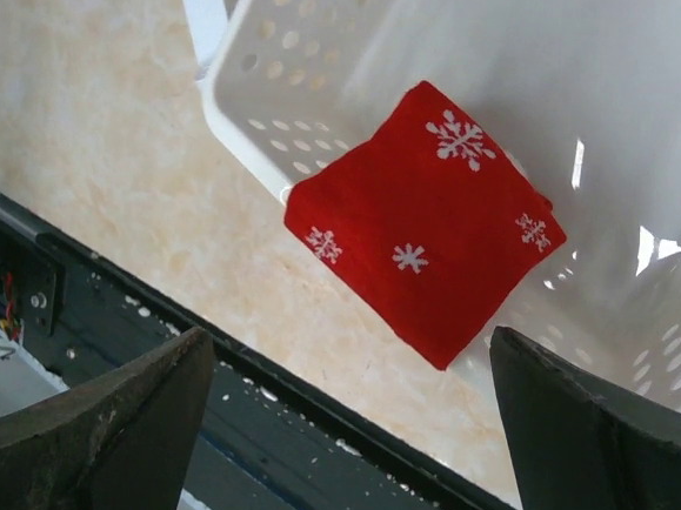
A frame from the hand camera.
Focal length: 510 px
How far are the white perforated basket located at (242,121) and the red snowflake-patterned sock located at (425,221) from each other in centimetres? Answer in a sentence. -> I get 9.1cm.
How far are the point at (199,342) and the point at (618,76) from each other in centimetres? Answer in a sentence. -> I get 19.0cm.
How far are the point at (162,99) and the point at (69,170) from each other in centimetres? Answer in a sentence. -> I get 12.5cm.
